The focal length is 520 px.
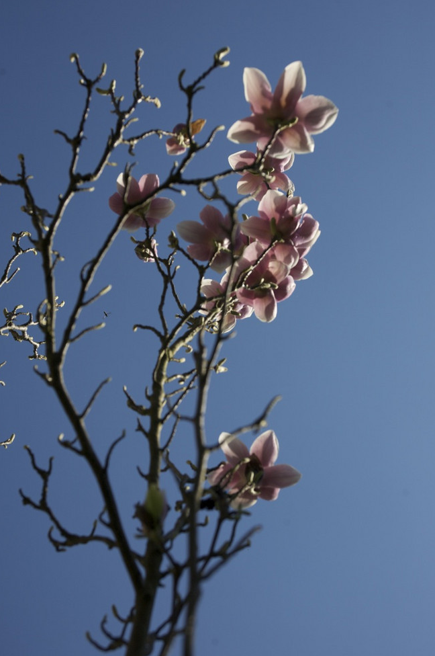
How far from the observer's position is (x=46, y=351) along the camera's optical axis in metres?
0.74

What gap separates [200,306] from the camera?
1.08m

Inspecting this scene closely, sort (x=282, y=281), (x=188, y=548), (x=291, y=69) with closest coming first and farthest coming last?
(x=188, y=548) < (x=291, y=69) < (x=282, y=281)

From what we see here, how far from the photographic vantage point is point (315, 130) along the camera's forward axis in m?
0.97

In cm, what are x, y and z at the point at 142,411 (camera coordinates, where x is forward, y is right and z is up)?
(102, -15, -16)

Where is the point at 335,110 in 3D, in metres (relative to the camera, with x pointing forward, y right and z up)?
(0.96, 0.22, 0.40)

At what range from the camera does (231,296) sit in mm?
1119

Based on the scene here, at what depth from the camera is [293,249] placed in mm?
1066

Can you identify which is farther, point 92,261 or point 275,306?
point 275,306

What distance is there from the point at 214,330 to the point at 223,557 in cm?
56

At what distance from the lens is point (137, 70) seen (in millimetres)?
983

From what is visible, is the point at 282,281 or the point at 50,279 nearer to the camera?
the point at 50,279

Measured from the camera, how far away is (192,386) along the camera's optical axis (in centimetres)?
112

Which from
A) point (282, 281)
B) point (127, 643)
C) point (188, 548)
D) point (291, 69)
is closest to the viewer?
point (188, 548)

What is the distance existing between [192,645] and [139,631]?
0.70ft

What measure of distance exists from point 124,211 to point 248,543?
53cm

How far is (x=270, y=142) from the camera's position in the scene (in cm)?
92

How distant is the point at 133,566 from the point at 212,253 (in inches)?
25.7

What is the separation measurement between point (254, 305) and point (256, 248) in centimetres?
12

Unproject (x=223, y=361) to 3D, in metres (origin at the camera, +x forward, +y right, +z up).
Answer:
(1.19, 0.01, -0.08)

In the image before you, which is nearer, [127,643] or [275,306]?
[127,643]

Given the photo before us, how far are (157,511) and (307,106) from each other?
739 mm

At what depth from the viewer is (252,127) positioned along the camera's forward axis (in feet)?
3.23
